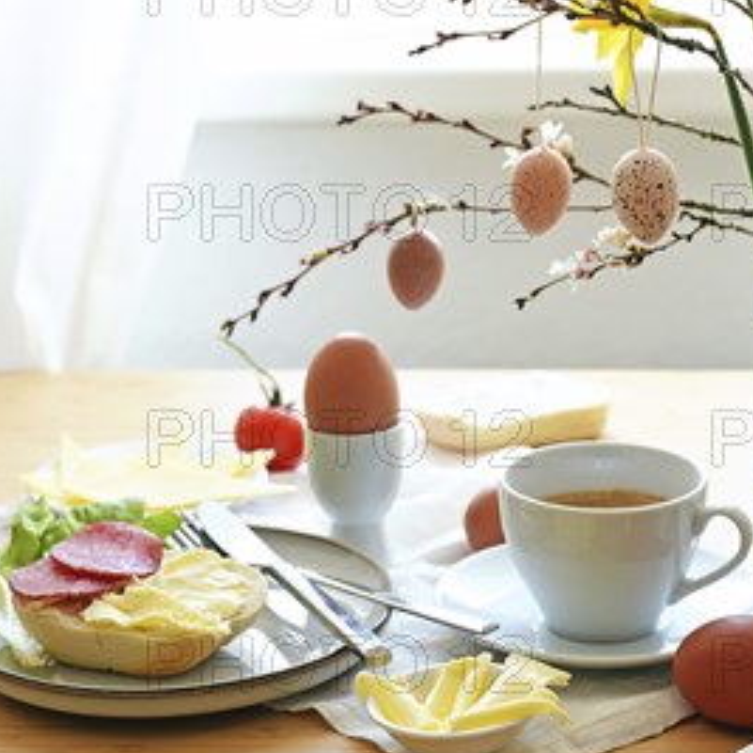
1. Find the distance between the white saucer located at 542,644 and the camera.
164 cm.
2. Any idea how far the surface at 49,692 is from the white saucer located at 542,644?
23 cm.
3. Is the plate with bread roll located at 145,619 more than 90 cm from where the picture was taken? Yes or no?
Yes.
